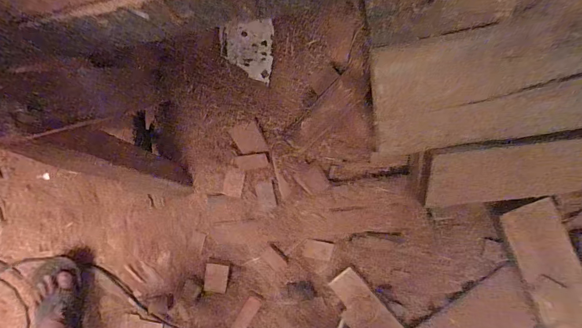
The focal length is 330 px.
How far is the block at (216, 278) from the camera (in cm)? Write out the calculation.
Edges: (218, 263), (214, 293)
True size ≈ 7.1 cm
Apparent size = √((218 − 214)² + (293 − 263)²) = 30 px
Depth = focal length × true size ÷ apparent size = 330 × 7.1 ÷ 30 = 78.1 cm
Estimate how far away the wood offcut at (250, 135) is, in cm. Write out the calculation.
Edges: (241, 122), (256, 153)
True size ≈ 6.6 cm
Apparent size = √((256 − 241)² + (153 − 122)²) = 34 px
Depth = focal length × true size ÷ apparent size = 330 × 6.6 ÷ 34 = 64.1 cm
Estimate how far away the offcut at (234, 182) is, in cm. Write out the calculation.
Edges: (236, 168), (230, 196)
True size ≈ 6.4 cm
Apparent size = √((236 − 230)² + (196 − 168)²) = 29 px
Depth = focal length × true size ÷ apparent size = 330 × 6.4 ÷ 29 = 72.8 cm
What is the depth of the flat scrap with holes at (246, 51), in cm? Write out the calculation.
Edges: (266, 19), (266, 84)
True size ≈ 11.4 cm
Apparent size = 84 − 19 = 65 px
Depth = focal length × true size ÷ apparent size = 330 × 11.4 ÷ 65 = 57.9 cm
